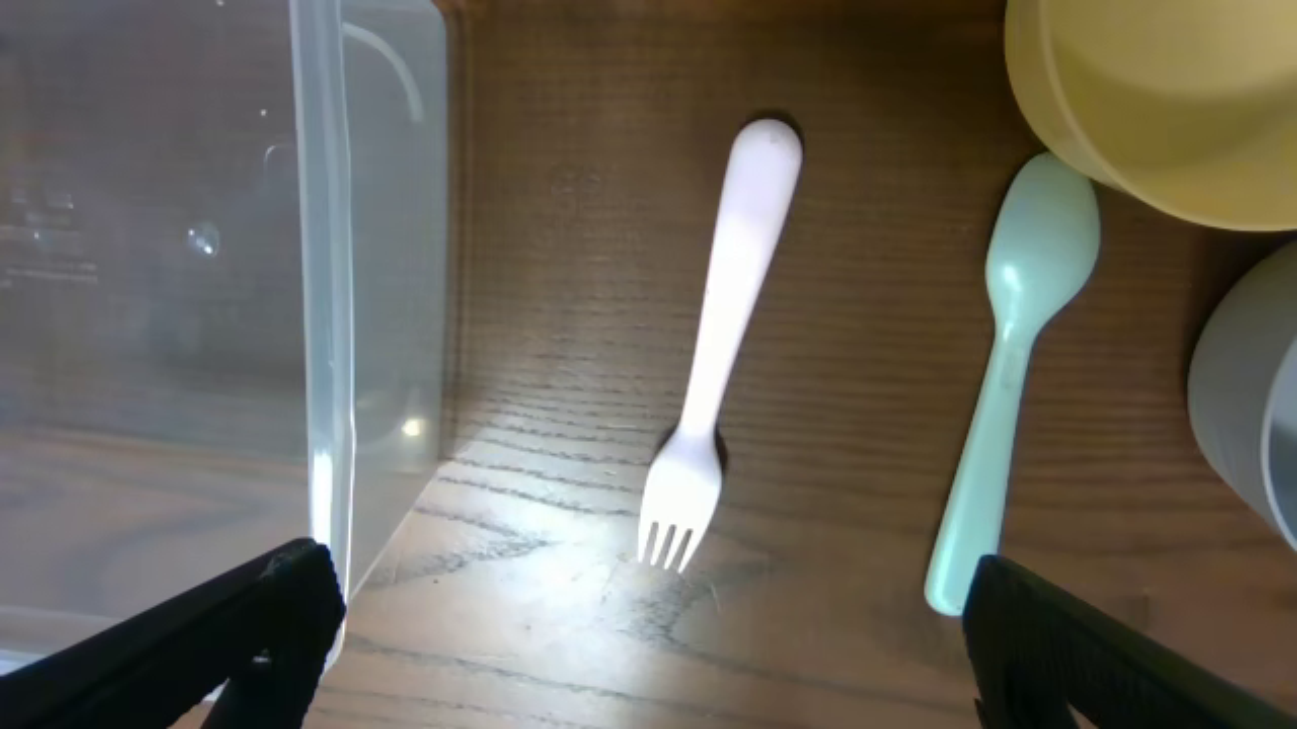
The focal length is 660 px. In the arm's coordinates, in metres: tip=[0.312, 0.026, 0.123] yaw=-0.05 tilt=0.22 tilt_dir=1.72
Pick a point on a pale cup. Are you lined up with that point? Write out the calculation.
Pale cup: at (1263, 406)
Where the gripper would land: (662, 382)
Offset right in the image ≈ 0.160 m
Offset up in the image ≈ 0.008 m (measured in the arm's xy plane; from this camera angle, the point appears below the landing spot)
Image right, in the arm's axes = (cos(yaw), sin(yaw)) = (cos(-0.05), sin(-0.05)) = (0.999, -0.050)
Image up, in the arm's axes = (-sin(yaw), cos(yaw)) = (0.050, 0.999)
Move = offset right × image right + offset up × image up = 0.160 × (0.999, -0.050) + 0.008 × (0.050, 0.999) = (0.160, 0.000) m
Goal = tip + move = (0.312, 0.026) + (0.160, 0.000) = (0.472, 0.026) m
Length of the move = √(0.160² + 0.000²) = 0.160 m
Lined up (within 0.02 m)? 0.160 ≥ 0.02, so no
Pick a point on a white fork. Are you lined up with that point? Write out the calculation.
White fork: at (708, 347)
Where the gripper would land: (662, 382)
Offset right in the image ≈ 0.015 m
Offset up in the image ≈ 0.014 m
Image right, in the arm's axes = (cos(yaw), sin(yaw)) = (cos(-0.05), sin(-0.05)) = (0.999, -0.050)
Image up, in the arm's axes = (-sin(yaw), cos(yaw)) = (0.050, 0.999)
Move = offset right × image right + offset up × image up = 0.015 × (0.999, -0.050) + 0.014 × (0.050, 0.999) = (0.016, 0.013) m
Goal = tip + move = (0.312, 0.026) + (0.016, 0.013) = (0.328, 0.039) m
Length of the move = √(0.016² + 0.013²) = 0.021 m
Lined up (within 0.02 m)? 0.021 ≥ 0.02, so no
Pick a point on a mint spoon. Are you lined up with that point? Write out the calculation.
Mint spoon: at (1014, 365)
Where the gripper would land: (662, 382)
Offset right in the image ≈ 0.115 m
Offset up in the image ≈ 0.010 m
Image right, in the arm's axes = (cos(yaw), sin(yaw)) = (cos(-0.05), sin(-0.05)) = (0.999, -0.050)
Image up, in the arm's axes = (-sin(yaw), cos(yaw)) = (0.050, 0.999)
Move = offset right × image right + offset up × image up = 0.115 × (0.999, -0.050) + 0.010 × (0.050, 0.999) = (0.115, 0.004) m
Goal = tip + move = (0.312, 0.026) + (0.115, 0.004) = (0.427, 0.030) m
Length of the move = √(0.115² + 0.004²) = 0.115 m
Lined up (within 0.02 m)? 0.115 ≥ 0.02, so no
